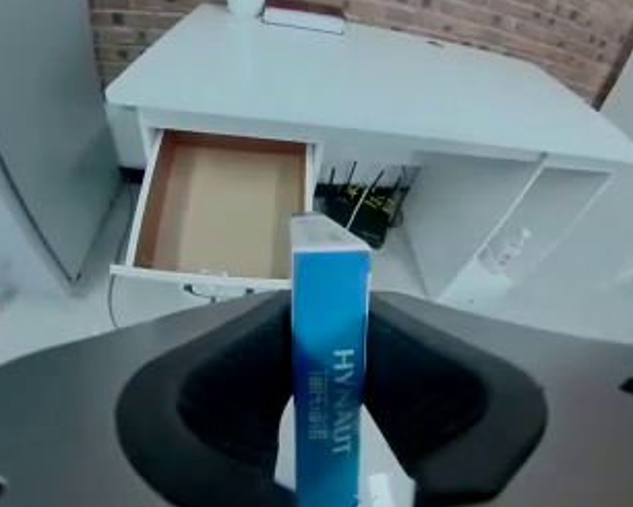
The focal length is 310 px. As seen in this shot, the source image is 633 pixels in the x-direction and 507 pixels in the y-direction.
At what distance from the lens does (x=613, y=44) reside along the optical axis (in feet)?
3.084

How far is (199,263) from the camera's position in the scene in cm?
63.8

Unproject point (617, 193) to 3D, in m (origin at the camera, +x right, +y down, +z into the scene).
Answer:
(1.475, -0.173, 1.189)

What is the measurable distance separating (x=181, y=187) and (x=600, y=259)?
1892mm

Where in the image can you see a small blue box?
[332, 340]

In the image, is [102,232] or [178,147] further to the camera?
[102,232]

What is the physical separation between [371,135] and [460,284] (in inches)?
34.23

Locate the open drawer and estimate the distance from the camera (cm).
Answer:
[216, 207], 66.2 cm

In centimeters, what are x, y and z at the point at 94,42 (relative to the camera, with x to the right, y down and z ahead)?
(-82.9, -68.8, 82.3)

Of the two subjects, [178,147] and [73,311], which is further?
[73,311]

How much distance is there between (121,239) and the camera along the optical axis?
3.871ft

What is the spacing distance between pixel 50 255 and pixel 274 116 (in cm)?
86.8

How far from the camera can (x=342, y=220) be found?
4.485ft

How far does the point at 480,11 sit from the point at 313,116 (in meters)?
0.953

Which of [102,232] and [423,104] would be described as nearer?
[423,104]

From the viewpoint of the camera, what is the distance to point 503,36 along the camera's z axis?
912mm

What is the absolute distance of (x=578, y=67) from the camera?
1.039 meters

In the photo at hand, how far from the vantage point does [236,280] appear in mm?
520

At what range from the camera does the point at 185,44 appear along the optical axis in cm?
54.8
